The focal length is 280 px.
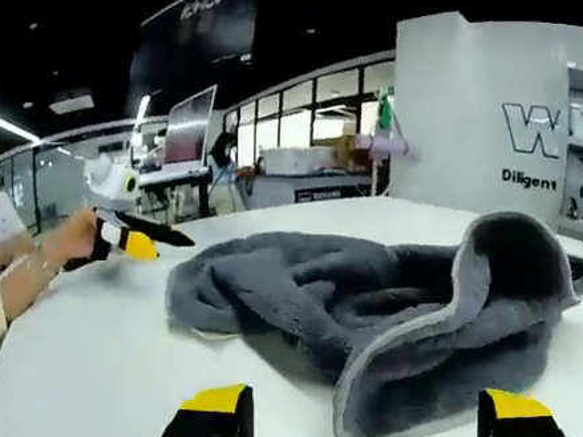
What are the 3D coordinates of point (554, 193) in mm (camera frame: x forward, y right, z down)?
(1565, 2107, -326)

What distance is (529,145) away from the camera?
5.632ft

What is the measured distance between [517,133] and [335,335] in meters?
2.62

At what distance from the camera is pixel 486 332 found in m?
0.15

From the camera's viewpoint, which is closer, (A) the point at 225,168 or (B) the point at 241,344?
(B) the point at 241,344

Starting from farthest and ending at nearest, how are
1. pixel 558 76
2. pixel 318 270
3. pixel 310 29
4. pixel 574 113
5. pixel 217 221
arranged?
pixel 310 29 → pixel 558 76 → pixel 574 113 → pixel 217 221 → pixel 318 270

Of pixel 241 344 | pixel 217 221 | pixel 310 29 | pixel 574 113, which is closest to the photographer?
pixel 241 344

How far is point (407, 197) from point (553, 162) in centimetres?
149.0

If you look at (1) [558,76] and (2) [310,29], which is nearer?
(1) [558,76]

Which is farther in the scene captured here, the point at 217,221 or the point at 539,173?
the point at 539,173

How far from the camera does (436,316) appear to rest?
0.13 metres

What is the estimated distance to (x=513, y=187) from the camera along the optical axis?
188.6 cm

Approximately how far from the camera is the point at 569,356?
131mm

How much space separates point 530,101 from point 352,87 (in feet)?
8.85

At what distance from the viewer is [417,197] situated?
258.0cm

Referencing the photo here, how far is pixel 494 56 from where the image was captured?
179.3 centimetres

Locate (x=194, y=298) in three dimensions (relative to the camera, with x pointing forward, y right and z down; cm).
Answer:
(25.4, -9.7, 7.2)

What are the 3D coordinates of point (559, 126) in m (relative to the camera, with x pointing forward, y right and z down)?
(1.446, 2.095, -0.916)

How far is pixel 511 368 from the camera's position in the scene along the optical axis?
0.14 metres

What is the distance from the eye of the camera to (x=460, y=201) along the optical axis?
7.505 ft

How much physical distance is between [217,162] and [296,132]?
2608 mm

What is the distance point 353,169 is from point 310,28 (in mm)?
1966

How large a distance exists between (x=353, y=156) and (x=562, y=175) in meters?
2.00
